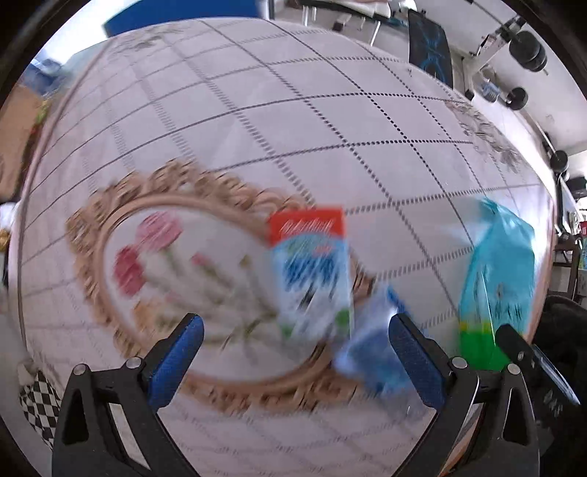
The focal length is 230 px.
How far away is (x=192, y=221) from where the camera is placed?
16.9 cm

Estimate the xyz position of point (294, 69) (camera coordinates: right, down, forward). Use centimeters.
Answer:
(0.0, -18.1, 17.4)

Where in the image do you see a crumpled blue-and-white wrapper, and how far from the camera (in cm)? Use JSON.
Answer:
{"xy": [374, 352], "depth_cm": 15.3}

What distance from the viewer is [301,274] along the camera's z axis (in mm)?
147

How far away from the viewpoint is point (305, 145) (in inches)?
6.79

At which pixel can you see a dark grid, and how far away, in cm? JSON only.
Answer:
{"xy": [293, 109], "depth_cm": 17.3}

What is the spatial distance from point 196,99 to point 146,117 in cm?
6.1

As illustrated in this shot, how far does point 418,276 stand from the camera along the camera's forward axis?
17.3 cm

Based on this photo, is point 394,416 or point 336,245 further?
point 394,416

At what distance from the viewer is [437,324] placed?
0.173m

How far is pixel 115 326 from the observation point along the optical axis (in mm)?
166

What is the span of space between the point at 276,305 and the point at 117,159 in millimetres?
220

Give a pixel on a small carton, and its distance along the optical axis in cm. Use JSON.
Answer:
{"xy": [312, 275], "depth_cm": 14.7}

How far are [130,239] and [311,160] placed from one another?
6.99 inches

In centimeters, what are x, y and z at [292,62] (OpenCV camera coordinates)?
(-0.3, -19.4, 17.4)

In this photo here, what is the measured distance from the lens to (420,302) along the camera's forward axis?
0.566 ft

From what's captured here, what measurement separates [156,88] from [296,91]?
0.538 ft

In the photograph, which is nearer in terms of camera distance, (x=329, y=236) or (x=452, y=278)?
(x=329, y=236)

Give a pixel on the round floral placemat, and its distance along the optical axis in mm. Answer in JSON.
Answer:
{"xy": [154, 264], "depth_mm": 168}

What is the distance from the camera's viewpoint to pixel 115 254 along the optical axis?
167 millimetres
